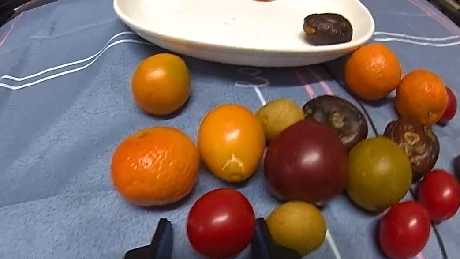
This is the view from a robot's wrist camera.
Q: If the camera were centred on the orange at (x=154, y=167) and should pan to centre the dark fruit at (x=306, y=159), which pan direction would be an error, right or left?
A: left
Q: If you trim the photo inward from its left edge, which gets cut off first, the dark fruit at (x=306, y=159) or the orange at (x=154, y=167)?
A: the orange
